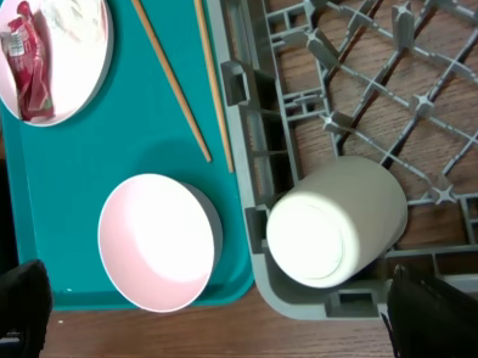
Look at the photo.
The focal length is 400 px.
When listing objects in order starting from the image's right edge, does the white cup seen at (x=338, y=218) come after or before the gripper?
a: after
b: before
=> b
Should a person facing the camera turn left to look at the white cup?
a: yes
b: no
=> a
